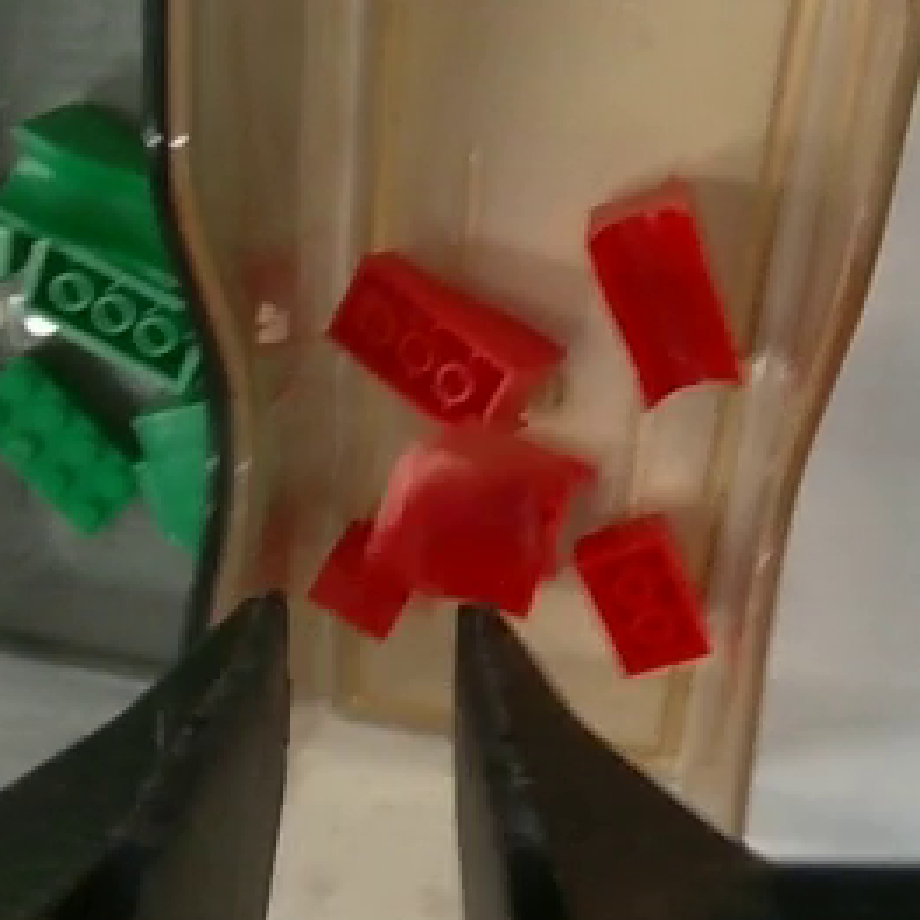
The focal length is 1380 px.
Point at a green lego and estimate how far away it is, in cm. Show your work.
Pixel: (26, 414)
Edge pixels: (21, 478), (86, 414)
Size in the image = √((86 − 21)² + (478 − 414)²) = 91 px
Physical size ≈ 1.7 cm
Depth = focal length × physical size ÷ size in the image = 1380 × 1.7 ÷ 91 = 25.8 cm
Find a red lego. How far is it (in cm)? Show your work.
Pixel: (648, 257)
Edge pixels: (630, 196), (690, 382)
Size in the image = √((690 − 630)² + (382 − 196)²) = 195 px
Physical size ≈ 3.0 cm
Depth = focal length × physical size ÷ size in the image = 1380 × 3.0 ÷ 195 = 21.2 cm
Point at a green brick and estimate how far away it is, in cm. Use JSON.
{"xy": [120, 313], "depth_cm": 23.0}
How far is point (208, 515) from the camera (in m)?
0.214
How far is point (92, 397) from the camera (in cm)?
24.7
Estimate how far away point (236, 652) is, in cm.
12.6
